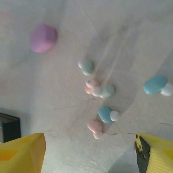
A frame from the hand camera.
<question>Does reaching the earbuds at 106,90 mean moving the hand left or right?
1. right
2. left</question>
<answer>1</answer>
<question>How far must the end effector move forward until its tips are level with the earbuds at 106,90?
1. 18cm
2. 9cm</question>
<answer>2</answer>
